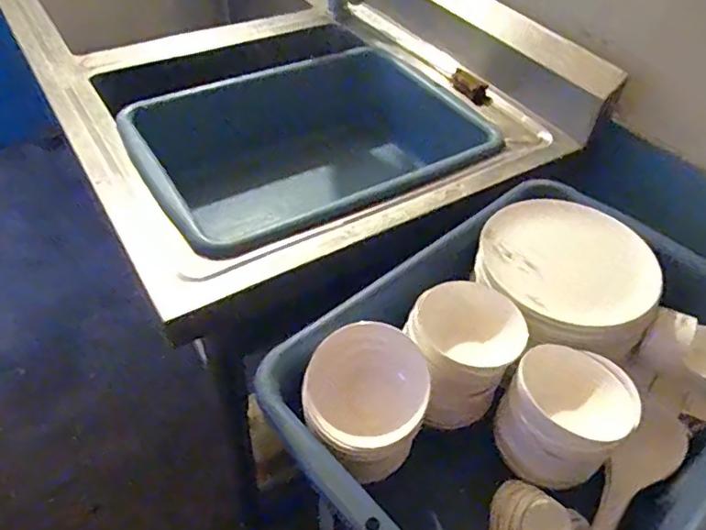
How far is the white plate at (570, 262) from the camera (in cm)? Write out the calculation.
Edge pixels: (479, 238), (662, 290)
Physical size ≈ 22.7 cm
Size in the image = √((662 − 479)² + (290 − 238)²) = 190 px
Focal length ≈ 550 px
Depth = focal length × physical size ÷ size in the image = 550 × 22.7 ÷ 190 = 65.7 cm
